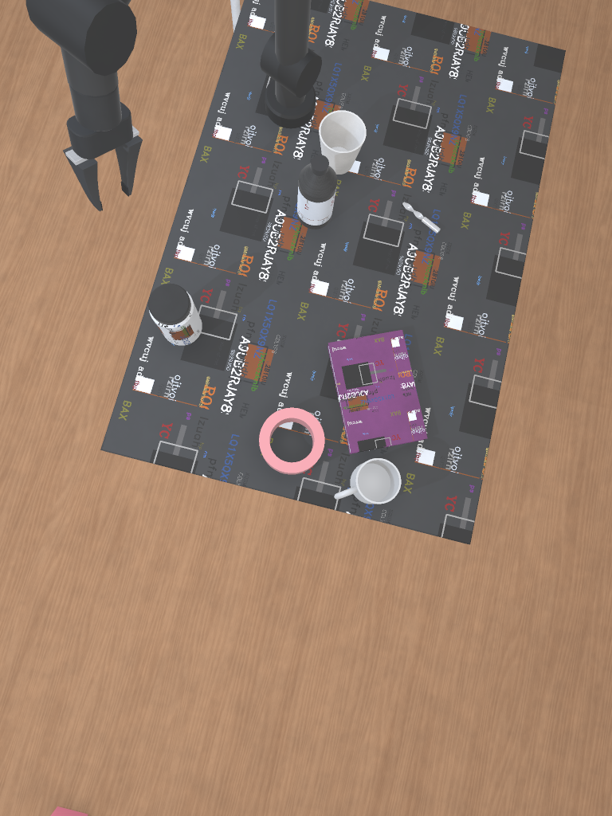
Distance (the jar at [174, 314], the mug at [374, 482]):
0.44 m
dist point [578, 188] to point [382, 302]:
1.41 m
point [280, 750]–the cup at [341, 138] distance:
1.64 m
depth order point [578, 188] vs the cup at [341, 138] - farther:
point [578, 188]
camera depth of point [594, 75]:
2.10 m
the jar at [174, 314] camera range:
0.90 m
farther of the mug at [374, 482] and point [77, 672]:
point [77, 672]
